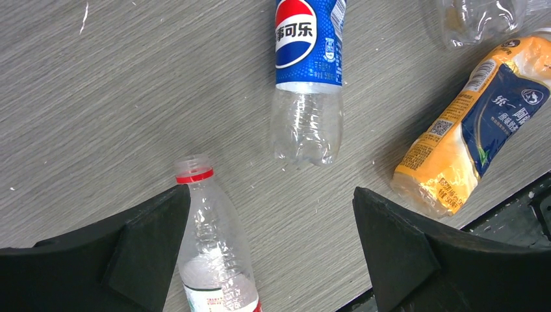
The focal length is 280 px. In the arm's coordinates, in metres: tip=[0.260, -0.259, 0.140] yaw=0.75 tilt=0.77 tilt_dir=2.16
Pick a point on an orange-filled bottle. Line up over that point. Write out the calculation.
Orange-filled bottle: at (442, 167)
Where the gripper would land: (251, 161)
Gap right in the image: about 0.158 m
Gap up in the image: about 0.000 m
Image right, in the arm's axes = (cos(yaw), sin(yaw)) = (cos(0.75), sin(0.75)) = (0.732, 0.682)
Image up, in the arm's axes = (-sin(yaw), cos(yaw)) = (-0.682, 0.732)
Move = gap right * image right + gap up * image up = 0.158 * (0.732, 0.682) + 0.000 * (-0.682, 0.732) = (0.116, 0.108) m
Goal = tip + move = (0.260, -0.259) + (0.116, 0.108) = (0.376, -0.151) m
Distance to move = sqrt(0.116^2 + 0.108^2) = 0.158 m
Lined up before the move (within 0.02 m)? 0.158 >= 0.02, so no
